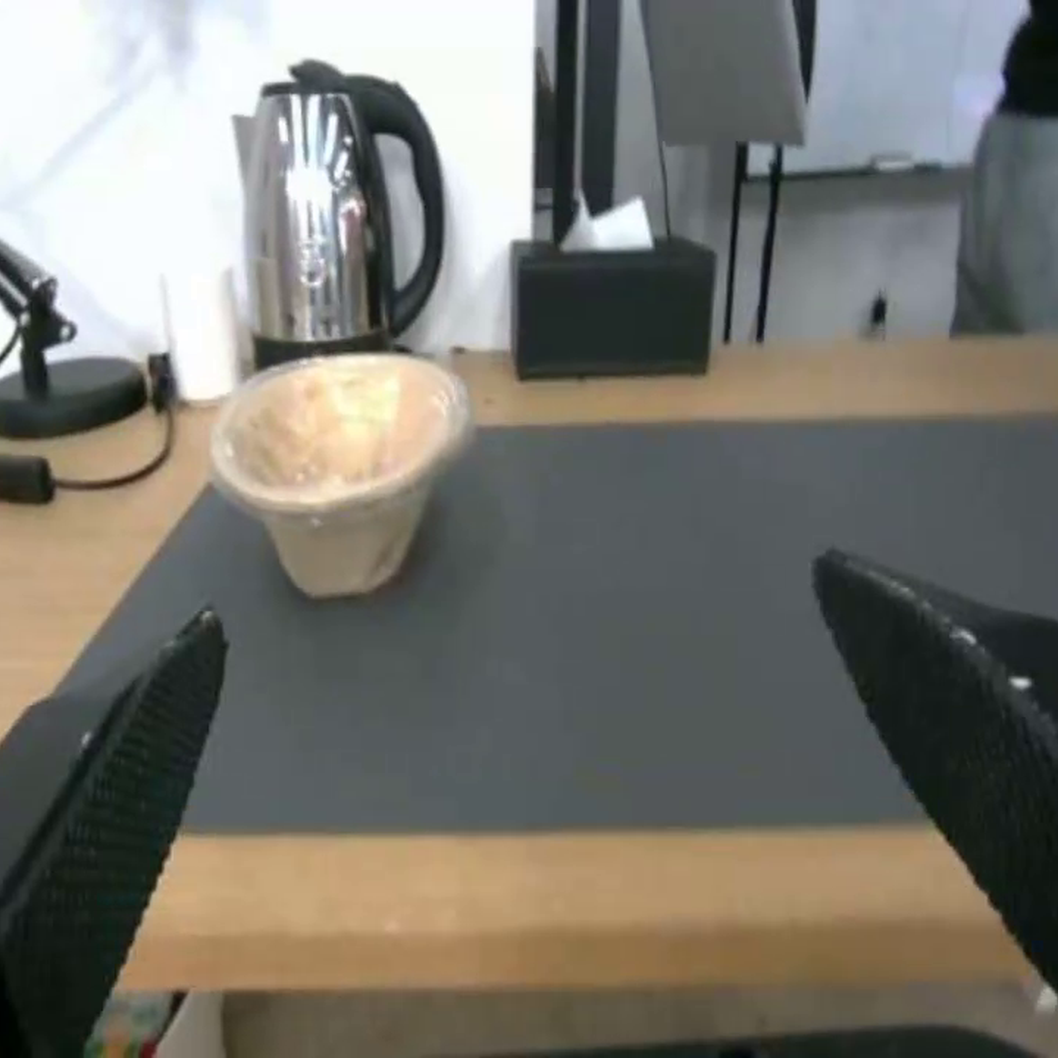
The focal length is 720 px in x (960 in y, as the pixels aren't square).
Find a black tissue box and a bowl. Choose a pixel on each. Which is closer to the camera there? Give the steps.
Black tissue box: at (619, 310), depth ≈ 71.6 cm
Bowl: at (331, 445), depth ≈ 47.3 cm
Compare the depths: 47.3 < 71.6
Closer to the camera: bowl
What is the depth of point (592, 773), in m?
0.277
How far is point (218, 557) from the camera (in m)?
0.433
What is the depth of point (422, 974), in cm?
22.2
